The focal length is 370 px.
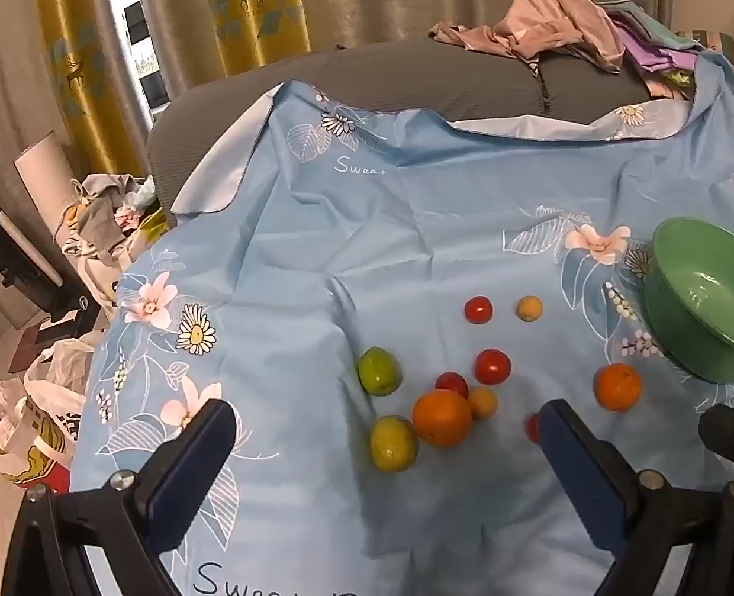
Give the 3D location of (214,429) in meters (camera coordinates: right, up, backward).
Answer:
(-0.044, -0.037, -0.092)

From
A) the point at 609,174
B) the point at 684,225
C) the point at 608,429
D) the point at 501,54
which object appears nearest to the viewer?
the point at 608,429

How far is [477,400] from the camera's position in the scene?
0.27 m

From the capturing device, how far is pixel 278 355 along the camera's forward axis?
0.35 m

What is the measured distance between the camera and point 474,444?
0.26m

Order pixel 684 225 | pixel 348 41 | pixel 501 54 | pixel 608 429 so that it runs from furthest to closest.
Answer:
pixel 348 41, pixel 501 54, pixel 684 225, pixel 608 429

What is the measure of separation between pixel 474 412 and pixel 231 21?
3.489 feet

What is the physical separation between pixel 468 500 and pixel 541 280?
0.814 ft

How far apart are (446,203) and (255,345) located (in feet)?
1.05

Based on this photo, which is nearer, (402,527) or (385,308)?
(402,527)

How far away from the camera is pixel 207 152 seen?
0.56 meters

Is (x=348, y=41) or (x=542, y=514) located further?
(x=348, y=41)

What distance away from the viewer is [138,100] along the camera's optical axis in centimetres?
76.2

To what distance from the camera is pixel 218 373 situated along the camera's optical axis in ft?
1.12

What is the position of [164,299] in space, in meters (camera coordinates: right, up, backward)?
(-0.263, -0.001, -0.418)

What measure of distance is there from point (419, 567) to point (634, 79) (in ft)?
2.99

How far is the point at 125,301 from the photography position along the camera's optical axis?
42.6cm

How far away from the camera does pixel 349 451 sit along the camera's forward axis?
0.819 feet

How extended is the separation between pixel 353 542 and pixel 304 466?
3.07 inches

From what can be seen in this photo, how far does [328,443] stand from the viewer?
0.882 feet

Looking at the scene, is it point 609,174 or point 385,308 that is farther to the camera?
point 609,174

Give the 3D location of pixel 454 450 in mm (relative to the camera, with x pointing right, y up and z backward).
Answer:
(68, -121, -264)

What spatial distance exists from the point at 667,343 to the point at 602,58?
0.58m
